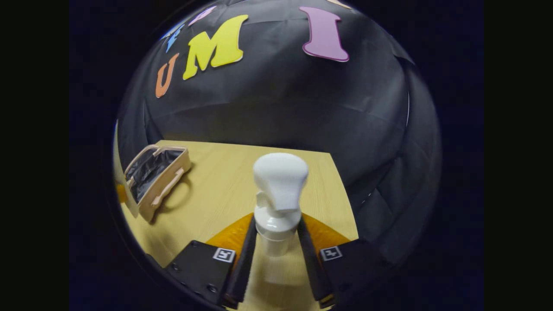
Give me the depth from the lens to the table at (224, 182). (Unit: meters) Depth: 0.394 meters.
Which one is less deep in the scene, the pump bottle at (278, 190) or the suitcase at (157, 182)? The pump bottle is nearer the lens.
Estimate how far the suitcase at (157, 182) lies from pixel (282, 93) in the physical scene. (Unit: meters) approx 0.545 meters
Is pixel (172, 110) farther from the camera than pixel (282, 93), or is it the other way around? It's pixel (172, 110).
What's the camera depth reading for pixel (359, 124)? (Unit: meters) 0.510 meters.
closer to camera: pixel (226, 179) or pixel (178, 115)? That would be pixel (226, 179).
